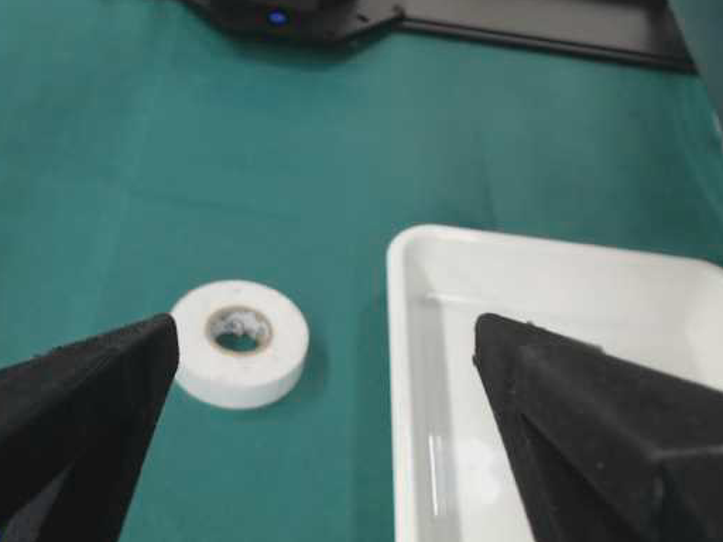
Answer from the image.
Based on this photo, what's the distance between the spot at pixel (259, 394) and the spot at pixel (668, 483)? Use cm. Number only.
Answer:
38.7
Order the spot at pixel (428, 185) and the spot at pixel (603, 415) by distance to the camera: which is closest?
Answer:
spot at pixel (603, 415)
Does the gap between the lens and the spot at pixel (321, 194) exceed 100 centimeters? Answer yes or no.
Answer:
No.
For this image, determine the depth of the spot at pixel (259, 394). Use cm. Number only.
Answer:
46.0
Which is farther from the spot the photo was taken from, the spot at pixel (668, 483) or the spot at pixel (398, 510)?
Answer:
spot at pixel (398, 510)
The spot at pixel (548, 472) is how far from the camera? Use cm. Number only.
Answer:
12.7
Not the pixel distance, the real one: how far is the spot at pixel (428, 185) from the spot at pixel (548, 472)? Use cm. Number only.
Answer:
50.4
